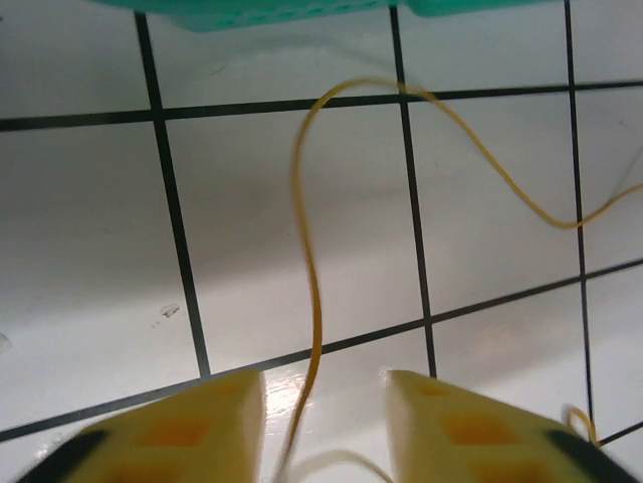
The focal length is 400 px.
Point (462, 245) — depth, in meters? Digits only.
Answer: 0.186
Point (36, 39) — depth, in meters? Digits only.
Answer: 0.126
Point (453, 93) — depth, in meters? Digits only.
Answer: 0.179
